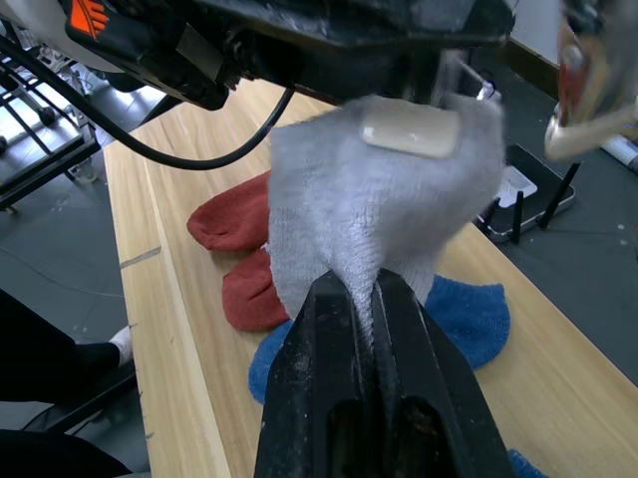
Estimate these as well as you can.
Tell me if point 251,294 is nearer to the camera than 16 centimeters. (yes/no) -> No.
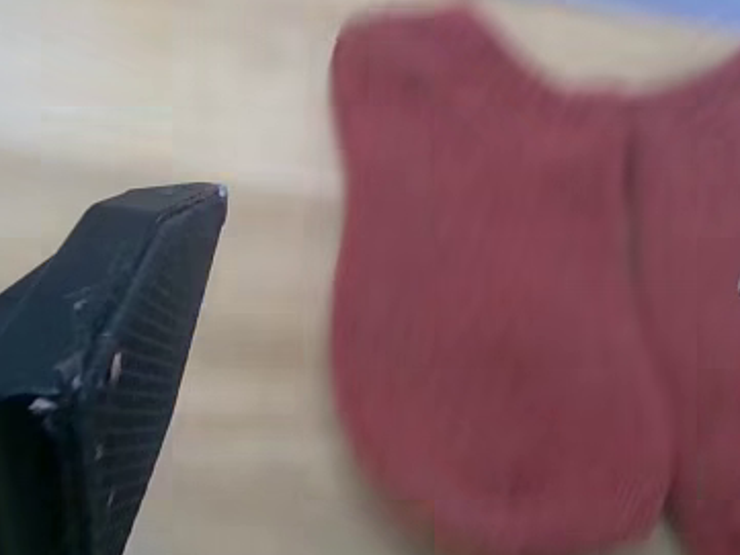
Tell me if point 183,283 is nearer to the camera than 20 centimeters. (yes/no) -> Yes.
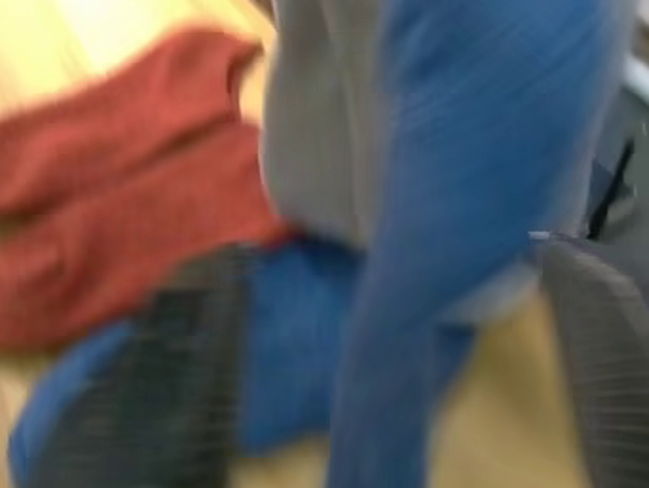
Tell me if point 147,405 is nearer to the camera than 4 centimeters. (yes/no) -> No.
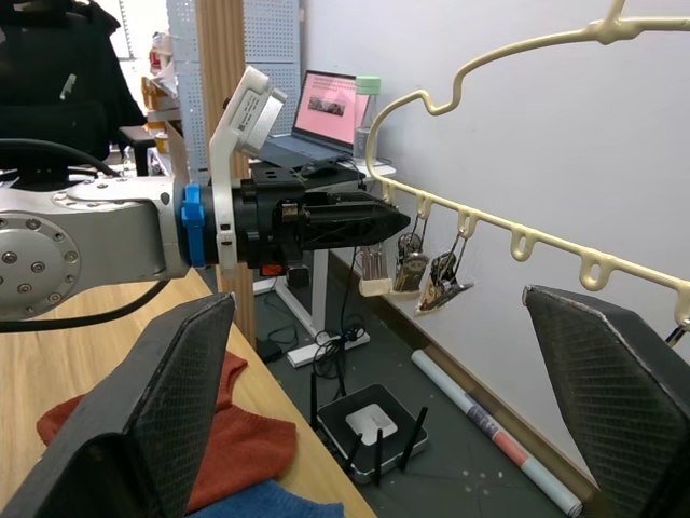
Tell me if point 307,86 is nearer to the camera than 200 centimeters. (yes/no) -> Yes.
